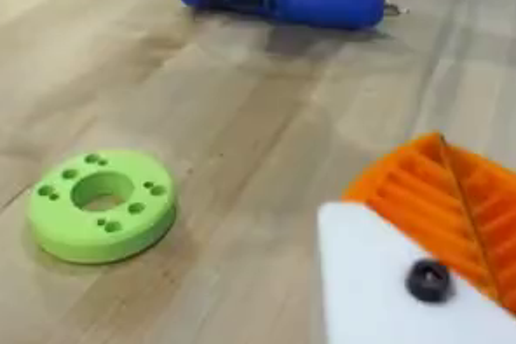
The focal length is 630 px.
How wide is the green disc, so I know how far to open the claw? 86 mm.
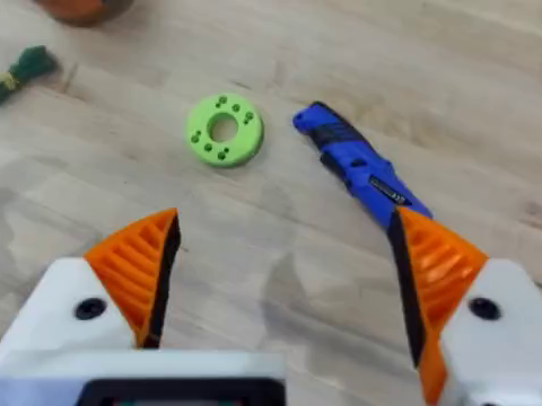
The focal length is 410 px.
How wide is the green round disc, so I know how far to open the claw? 87 mm.
